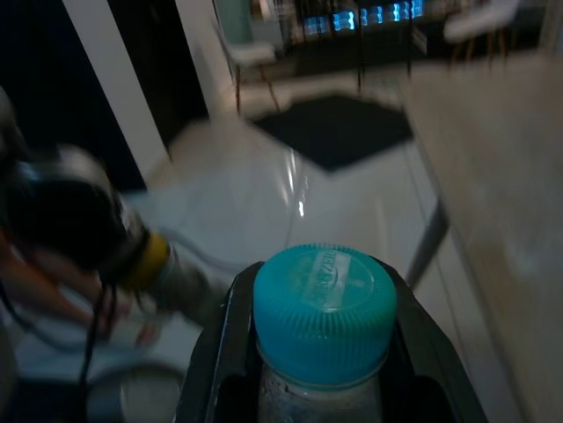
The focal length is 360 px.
**Question:** So how far away from us is the teal cap at (x=325, y=299) in this picture?
1) 65 millimetres
2) 33 millimetres
**Answer:** 1

**Question:** To grasp the teal cap at (x=325, y=299), what opening width is needed?
1) 26 millimetres
2) 10 millimetres
3) 42 millimetres
4) 16 millimetres
**Answer:** 1

